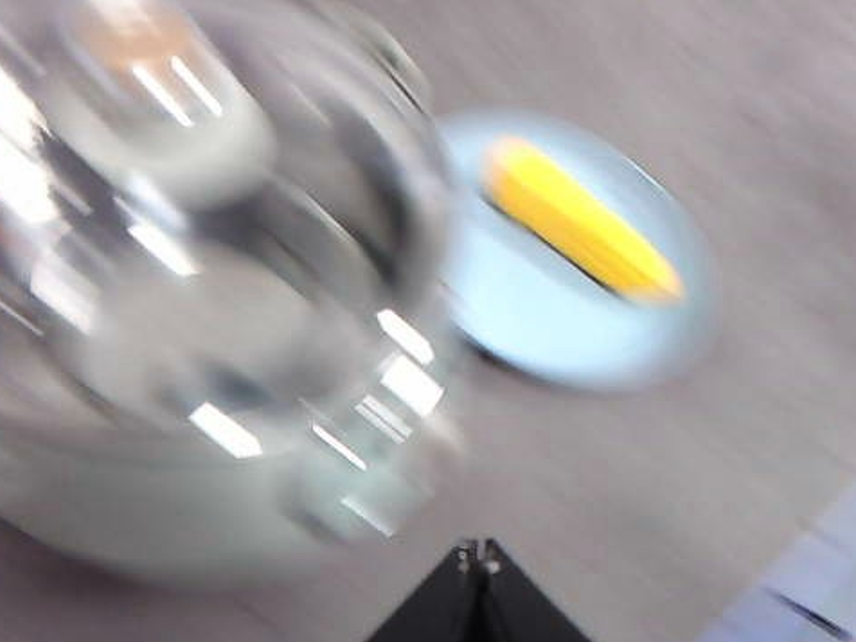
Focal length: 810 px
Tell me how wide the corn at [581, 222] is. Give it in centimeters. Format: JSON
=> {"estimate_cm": 4.3}
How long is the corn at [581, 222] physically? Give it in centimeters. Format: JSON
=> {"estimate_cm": 15.2}
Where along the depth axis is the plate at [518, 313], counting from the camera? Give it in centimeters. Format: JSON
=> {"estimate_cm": 50.6}
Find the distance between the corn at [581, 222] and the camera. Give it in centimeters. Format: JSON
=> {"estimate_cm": 51.2}
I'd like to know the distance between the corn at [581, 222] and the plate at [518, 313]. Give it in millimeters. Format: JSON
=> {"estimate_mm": 71}
